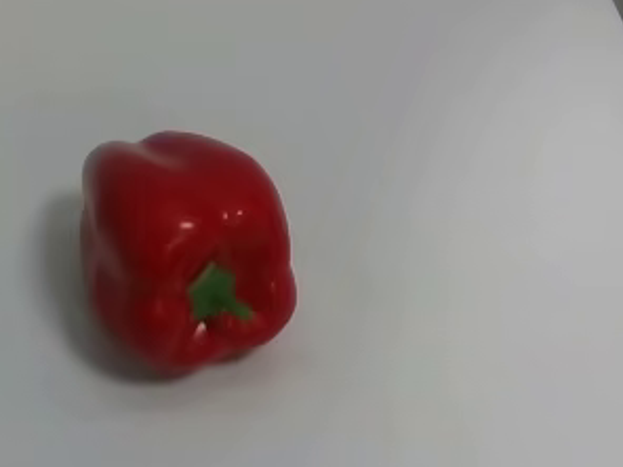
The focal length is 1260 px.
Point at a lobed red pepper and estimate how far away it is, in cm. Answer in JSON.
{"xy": [184, 234], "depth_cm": 41.5}
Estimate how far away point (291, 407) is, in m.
0.45
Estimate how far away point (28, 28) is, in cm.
56.9
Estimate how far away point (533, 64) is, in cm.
57.0
